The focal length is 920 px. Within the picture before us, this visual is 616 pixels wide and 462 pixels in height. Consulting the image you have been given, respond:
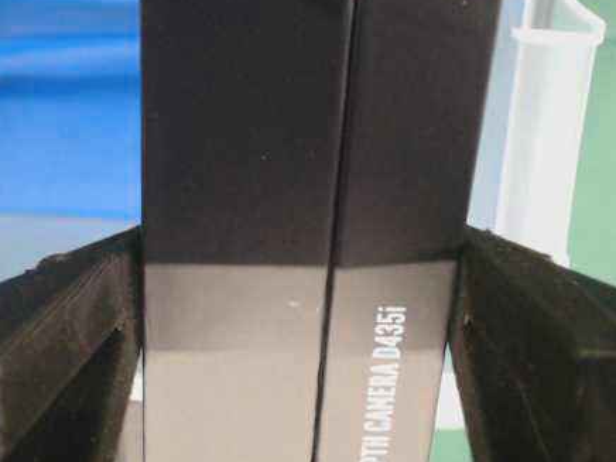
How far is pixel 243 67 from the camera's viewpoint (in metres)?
0.13

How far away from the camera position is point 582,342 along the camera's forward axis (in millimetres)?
97

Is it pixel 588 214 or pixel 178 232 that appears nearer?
pixel 178 232

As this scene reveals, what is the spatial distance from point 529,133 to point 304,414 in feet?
0.50

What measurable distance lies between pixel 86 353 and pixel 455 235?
6.0cm

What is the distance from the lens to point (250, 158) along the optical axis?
13.6 cm

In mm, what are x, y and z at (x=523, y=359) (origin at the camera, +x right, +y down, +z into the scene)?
(26, 15, 111)

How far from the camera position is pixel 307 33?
12.4 centimetres

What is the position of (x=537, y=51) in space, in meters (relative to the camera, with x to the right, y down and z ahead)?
(0.068, -0.053, 0.272)

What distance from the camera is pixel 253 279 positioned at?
0.15 m

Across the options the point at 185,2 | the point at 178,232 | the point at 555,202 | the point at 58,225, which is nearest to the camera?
the point at 185,2

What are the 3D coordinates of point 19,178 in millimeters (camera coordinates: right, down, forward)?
(-136, -25, 432)

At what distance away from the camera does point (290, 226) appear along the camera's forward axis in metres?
0.14

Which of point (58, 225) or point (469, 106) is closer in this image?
point (469, 106)

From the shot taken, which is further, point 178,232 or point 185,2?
point 178,232

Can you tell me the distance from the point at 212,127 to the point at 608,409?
70 mm

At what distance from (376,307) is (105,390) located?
4.5cm

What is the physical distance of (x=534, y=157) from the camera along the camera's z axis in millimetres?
282

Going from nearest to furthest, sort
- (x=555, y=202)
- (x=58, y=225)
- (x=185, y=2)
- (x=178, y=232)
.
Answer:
(x=185, y=2) < (x=178, y=232) < (x=555, y=202) < (x=58, y=225)

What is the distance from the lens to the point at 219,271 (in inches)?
5.74

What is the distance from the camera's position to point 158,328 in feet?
0.49
